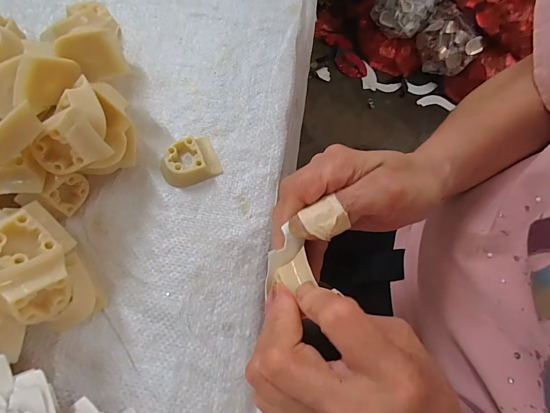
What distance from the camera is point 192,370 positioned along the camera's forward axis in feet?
0.777

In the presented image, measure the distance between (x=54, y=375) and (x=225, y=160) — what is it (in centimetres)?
19.9

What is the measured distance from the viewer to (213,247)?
26.4 centimetres

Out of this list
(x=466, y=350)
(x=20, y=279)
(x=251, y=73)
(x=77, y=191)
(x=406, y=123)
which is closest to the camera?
(x=20, y=279)

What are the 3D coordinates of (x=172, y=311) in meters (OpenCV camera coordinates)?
(-0.076, 0.077, 0.248)

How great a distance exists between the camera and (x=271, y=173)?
286mm

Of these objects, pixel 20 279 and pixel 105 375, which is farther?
pixel 105 375

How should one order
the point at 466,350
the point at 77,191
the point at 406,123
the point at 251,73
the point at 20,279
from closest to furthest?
1. the point at 20,279
2. the point at 466,350
3. the point at 77,191
4. the point at 251,73
5. the point at 406,123

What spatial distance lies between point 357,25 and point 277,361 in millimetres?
1317

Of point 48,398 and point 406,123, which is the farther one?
point 406,123

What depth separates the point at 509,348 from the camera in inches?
8.51

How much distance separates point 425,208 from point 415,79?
1.175 m

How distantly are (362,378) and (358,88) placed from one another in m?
1.161

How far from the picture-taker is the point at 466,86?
44.24 inches

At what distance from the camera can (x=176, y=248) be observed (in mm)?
263

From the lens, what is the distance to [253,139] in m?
0.295

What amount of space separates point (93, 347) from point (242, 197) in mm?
153

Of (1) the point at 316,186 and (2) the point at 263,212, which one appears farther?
(2) the point at 263,212

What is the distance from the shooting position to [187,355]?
239 millimetres

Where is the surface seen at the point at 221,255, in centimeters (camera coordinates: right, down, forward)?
(-4.2, 3.8, 26.2)

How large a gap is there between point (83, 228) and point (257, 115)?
6.82 inches

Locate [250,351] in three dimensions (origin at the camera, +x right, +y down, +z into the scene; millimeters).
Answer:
(-18, 103, 243)

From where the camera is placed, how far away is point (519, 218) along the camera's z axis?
0.737ft
